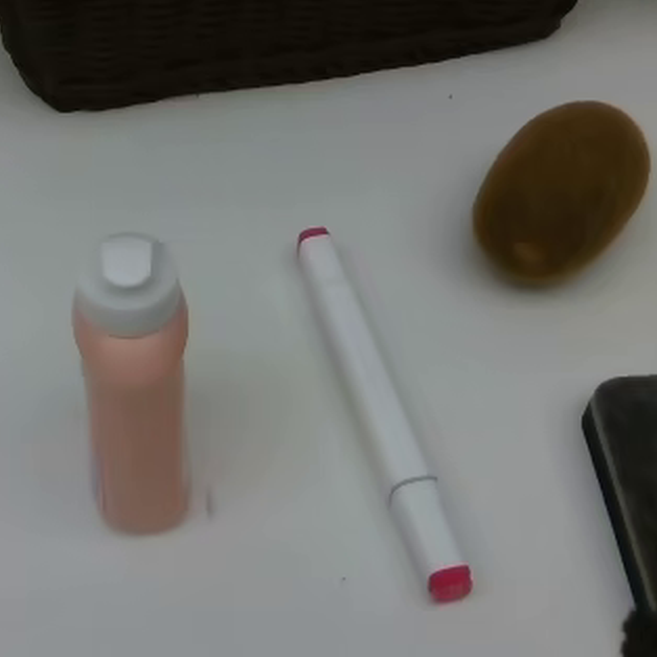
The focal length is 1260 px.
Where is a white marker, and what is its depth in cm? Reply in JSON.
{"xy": [406, 480], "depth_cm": 42.6}
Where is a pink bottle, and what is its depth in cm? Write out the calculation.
Pixel: (128, 321)
Edges: (86, 383), (183, 383)
Span in pixels = 183 - 86 = 97 px
True span: about 2.8 cm
Distance from the camera = focal length * true span / span in pixels = 1260 * 2.8 / 97 = 36.4 cm
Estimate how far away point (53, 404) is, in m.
0.465
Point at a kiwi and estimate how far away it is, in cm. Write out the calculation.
Pixel: (561, 191)
Edges: (501, 271), (620, 112)
Span in pixels = sqrt((620 - 501)^2 + (271 - 112)^2) = 199 px
True span: about 7.3 cm
Distance from the camera = focal length * true span / span in pixels = 1260 * 7.3 / 199 = 46.2 cm
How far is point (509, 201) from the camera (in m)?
0.470
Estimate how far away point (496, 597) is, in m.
0.419
